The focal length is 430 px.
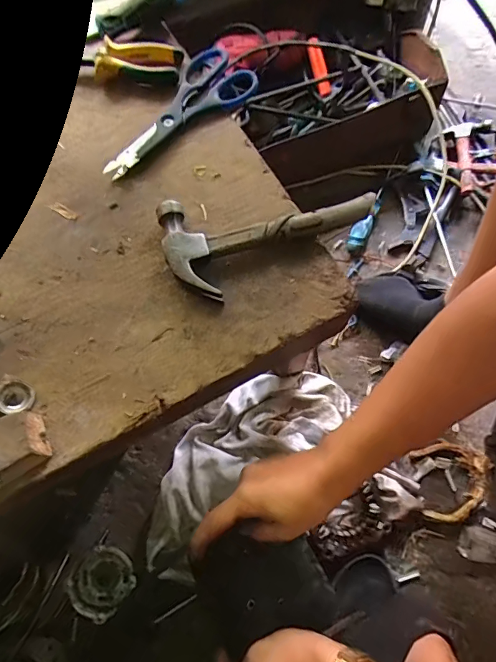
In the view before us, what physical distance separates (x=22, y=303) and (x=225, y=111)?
29.4cm

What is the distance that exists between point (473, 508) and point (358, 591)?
0.203 meters

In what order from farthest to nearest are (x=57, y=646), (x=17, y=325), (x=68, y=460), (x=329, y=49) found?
1. (x=329, y=49)
2. (x=57, y=646)
3. (x=17, y=325)
4. (x=68, y=460)

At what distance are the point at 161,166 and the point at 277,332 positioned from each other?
22.1cm

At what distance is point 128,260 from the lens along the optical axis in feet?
1.373

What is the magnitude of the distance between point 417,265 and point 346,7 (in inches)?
18.74

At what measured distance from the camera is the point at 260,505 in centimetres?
37.6

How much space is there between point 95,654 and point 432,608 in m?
0.459

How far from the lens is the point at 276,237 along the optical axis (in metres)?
0.404

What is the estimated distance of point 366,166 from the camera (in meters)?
0.807

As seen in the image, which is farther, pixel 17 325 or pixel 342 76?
pixel 342 76

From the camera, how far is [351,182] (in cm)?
84.0

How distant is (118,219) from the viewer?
43.6cm

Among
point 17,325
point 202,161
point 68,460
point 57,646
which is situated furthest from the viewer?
point 57,646

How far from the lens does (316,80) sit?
0.769 metres

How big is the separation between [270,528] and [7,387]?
260 millimetres

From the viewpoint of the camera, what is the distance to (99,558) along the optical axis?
2.024 ft

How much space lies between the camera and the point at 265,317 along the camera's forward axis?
1.298ft

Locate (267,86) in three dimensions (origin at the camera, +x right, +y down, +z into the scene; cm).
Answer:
(3.4, -43.6, 76.6)

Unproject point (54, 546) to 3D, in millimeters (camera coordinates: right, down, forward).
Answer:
(-273, 305, 608)

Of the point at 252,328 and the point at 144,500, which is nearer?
the point at 252,328

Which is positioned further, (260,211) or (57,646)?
(57,646)

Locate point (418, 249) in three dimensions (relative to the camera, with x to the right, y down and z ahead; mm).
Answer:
(304, -145, 769)
